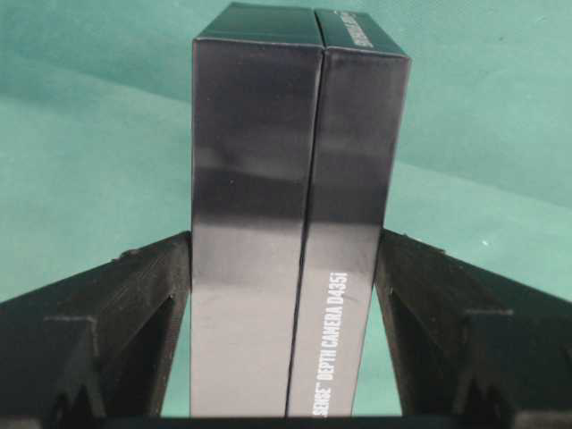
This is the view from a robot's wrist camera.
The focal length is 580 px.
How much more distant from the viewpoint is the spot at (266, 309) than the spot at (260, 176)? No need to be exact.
22 millimetres
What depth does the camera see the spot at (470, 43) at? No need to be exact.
273 millimetres
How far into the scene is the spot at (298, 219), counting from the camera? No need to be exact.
138 millimetres
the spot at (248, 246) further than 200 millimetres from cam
no
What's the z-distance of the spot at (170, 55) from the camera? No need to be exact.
290 millimetres
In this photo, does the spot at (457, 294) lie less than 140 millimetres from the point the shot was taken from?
yes
